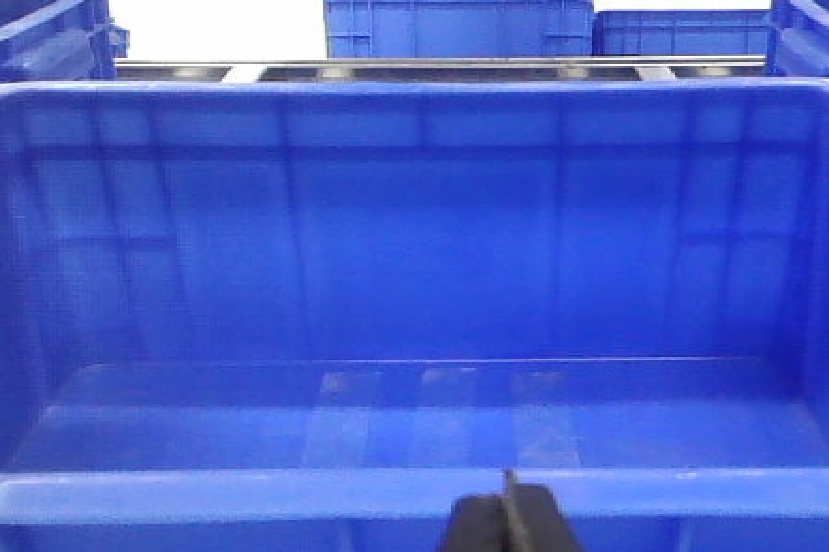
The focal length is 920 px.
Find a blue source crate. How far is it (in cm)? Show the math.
Position in the image: (390, 19)
Edges: (326, 20), (593, 18)
Apparent size = √((593 - 326)² + (20 - 18)²) = 267 px
Physical size ≈ 42.7 cm
Depth = focal length × physical size / apparent size = 920 × 42.7 / 267 = 147.1 cm
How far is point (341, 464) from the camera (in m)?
0.458
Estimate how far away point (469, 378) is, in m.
0.514
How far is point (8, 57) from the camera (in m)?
0.575
